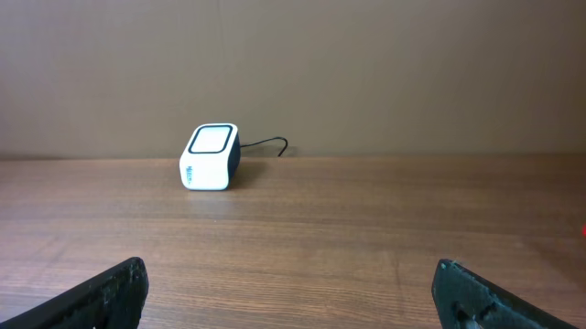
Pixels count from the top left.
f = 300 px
Prompt: Looking at this photo, is the spot at (x=575, y=171) or the spot at (x=93, y=110) farther from where the picture was taken?
Response: the spot at (x=93, y=110)

Prompt: Which is further into the scene, the spot at (x=530, y=248) or the spot at (x=256, y=85)?
Response: the spot at (x=256, y=85)

Prompt: Which is at less depth: the spot at (x=503, y=299) or the spot at (x=565, y=154)?
Response: the spot at (x=503, y=299)

Prompt: does the spot at (x=299, y=96) exceed 27 centimetres in distance from the camera
Response: yep

Prompt: In the actual world, the spot at (x=575, y=171) is how far from the spot at (x=565, y=154)? No need to be exact. Say it as you would aloud.
Response: eight centimetres

